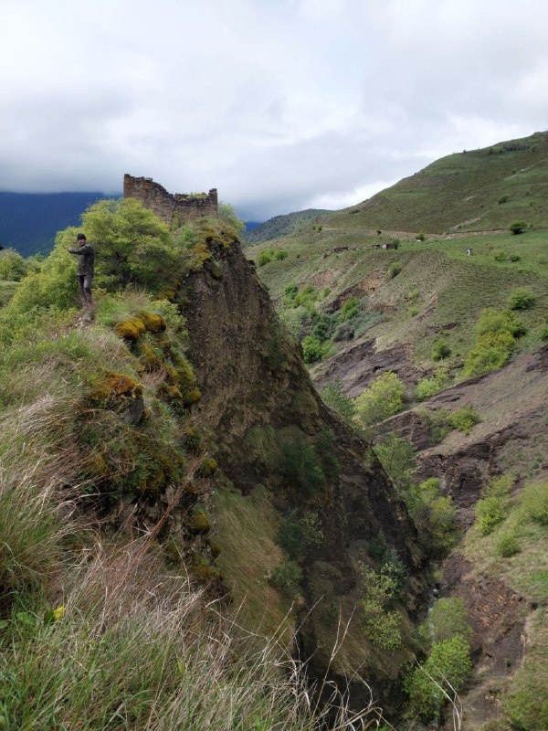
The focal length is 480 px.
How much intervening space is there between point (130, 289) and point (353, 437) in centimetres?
1966

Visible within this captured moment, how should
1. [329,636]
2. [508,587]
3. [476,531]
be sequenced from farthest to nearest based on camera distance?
[476,531], [508,587], [329,636]

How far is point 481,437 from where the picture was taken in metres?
38.9

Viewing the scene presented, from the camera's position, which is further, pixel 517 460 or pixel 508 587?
pixel 517 460

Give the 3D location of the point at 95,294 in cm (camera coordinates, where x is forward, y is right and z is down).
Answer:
(1334, -493, -195)

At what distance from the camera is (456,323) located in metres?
55.0

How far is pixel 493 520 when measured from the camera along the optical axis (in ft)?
110

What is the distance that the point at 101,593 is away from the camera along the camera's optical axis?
322 centimetres

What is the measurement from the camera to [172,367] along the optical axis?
37.9 ft

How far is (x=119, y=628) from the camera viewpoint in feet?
9.43

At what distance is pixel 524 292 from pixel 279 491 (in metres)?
41.8

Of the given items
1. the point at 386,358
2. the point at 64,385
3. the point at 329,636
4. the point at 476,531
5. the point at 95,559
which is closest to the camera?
the point at 95,559

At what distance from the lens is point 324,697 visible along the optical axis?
18.6m

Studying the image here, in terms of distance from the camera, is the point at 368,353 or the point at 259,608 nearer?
the point at 259,608

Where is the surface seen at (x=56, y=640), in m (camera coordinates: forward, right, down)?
(2.52, -1.14, 1.44)

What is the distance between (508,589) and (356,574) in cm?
921

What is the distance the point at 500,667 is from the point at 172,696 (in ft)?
91.1

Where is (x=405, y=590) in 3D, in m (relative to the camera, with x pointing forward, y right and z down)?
(28.78, 7.80, 13.40)

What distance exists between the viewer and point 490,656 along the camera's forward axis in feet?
82.6

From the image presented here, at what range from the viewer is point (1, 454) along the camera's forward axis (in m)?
4.00

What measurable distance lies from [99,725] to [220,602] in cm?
671

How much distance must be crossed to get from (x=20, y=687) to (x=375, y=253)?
259ft

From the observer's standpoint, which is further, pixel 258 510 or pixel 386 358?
pixel 386 358
